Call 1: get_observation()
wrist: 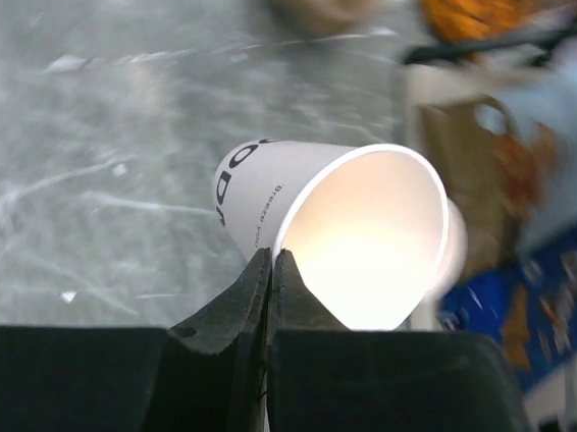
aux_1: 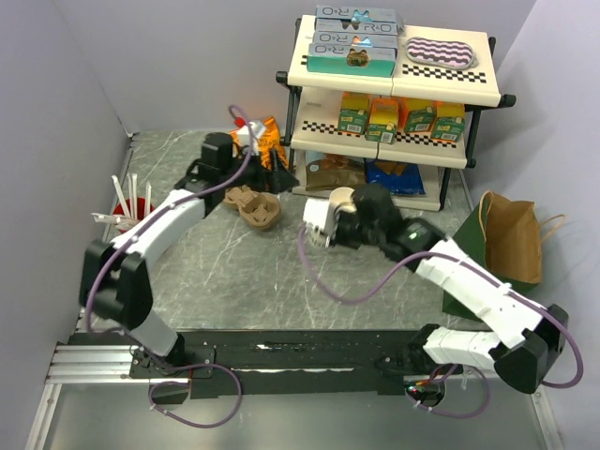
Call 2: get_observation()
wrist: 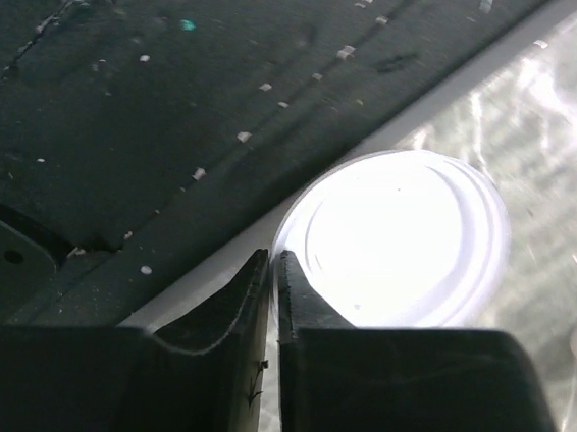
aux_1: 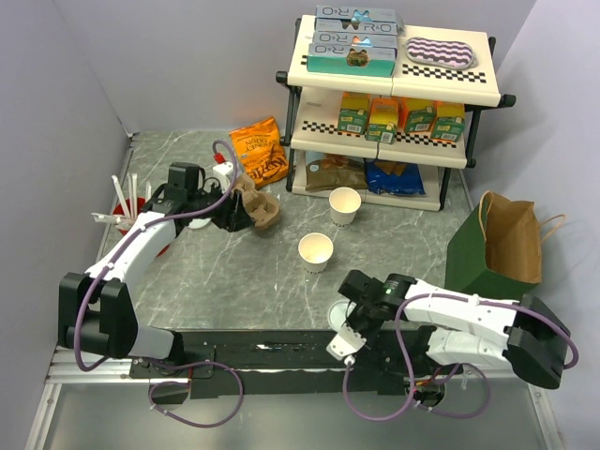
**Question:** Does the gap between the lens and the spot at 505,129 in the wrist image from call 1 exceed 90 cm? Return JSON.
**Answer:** {"result": false}

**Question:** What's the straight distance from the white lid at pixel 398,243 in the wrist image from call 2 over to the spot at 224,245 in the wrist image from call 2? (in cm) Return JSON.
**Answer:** {"result_cm": 6.9}

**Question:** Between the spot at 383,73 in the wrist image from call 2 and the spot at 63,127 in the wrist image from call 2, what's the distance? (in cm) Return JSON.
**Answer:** {"result_cm": 10.2}

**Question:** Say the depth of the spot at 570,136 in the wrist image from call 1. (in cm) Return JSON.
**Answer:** {"result_cm": 45.6}

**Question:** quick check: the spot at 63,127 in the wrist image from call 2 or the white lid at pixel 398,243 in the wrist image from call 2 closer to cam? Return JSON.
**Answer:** {"result": "spot at 63,127 in the wrist image from call 2"}

